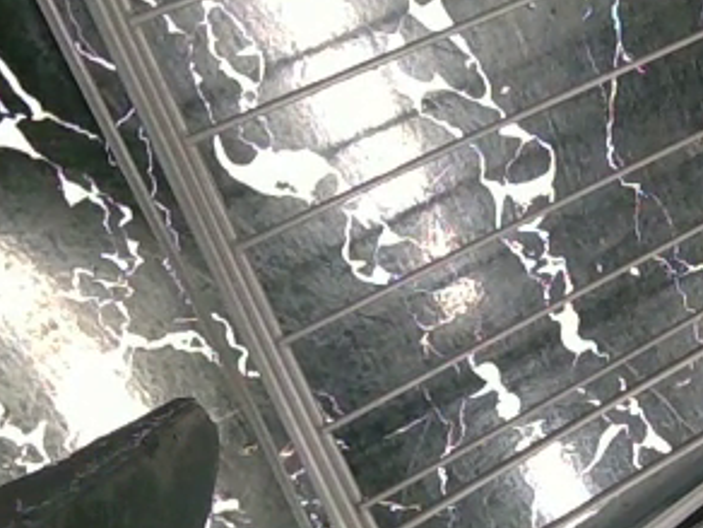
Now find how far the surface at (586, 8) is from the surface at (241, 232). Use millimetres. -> 125 mm.
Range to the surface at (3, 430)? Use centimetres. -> 27.2 cm.
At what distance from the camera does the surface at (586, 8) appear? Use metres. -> 0.287 m.
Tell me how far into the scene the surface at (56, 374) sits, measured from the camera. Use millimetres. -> 272 mm.
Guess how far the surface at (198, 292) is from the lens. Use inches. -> 10.8 in.
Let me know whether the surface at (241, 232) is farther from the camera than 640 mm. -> No.
